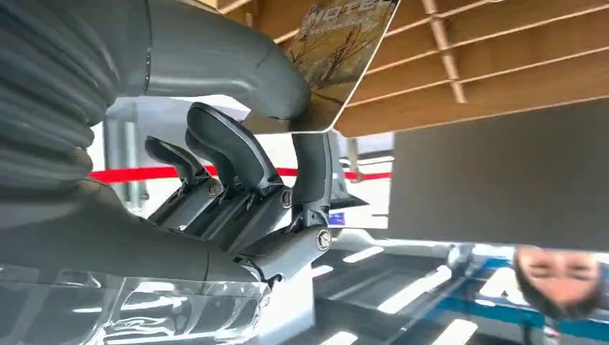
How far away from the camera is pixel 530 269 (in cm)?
71.2

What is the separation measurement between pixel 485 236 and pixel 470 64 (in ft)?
0.51

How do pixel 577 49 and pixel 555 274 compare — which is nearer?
pixel 577 49

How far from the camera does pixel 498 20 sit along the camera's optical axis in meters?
0.17

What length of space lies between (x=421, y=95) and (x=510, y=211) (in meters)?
0.13

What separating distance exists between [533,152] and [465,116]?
98 mm

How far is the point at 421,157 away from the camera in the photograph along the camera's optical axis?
33.7 cm

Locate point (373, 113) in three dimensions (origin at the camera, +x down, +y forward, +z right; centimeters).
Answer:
(-5.2, 26.2, 5.8)

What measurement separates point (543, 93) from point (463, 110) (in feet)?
0.16

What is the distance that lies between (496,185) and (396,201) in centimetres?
9.6

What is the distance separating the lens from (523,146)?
0.918ft

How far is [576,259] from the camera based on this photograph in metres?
0.67

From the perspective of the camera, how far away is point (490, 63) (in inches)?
7.80

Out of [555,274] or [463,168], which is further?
[555,274]

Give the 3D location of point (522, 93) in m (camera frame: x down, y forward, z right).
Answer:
(-0.055, 0.208, 0.147)

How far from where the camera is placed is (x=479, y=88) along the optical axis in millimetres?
221

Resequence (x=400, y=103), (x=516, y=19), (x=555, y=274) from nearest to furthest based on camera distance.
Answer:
1. (x=516, y=19)
2. (x=400, y=103)
3. (x=555, y=274)

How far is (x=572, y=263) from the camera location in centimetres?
66.7

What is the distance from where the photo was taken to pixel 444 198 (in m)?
0.31

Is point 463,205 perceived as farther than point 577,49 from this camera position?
Yes

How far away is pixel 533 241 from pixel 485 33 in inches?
6.91

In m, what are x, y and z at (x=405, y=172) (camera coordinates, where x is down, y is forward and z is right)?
(-0.003, 0.343, 0.111)

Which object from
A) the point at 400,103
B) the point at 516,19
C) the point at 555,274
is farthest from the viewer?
the point at 555,274
